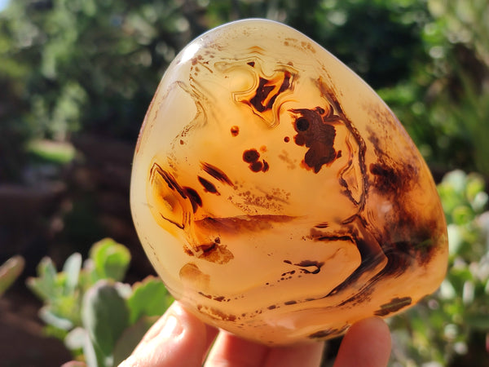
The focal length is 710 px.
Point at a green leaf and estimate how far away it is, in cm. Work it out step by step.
Pixel: (104, 316)
Endpoints: (103, 280), (107, 360)
Size in the image = √((107 − 103)² + (360 − 280)²) = 80 px
Actual size ≈ 5.0 cm
Distance = focal length × actual size ÷ size in the image = 710 × 5.0 ÷ 80 = 44.4 cm
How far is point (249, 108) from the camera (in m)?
0.38
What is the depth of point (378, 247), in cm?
39.0
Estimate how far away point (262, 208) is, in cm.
37.4
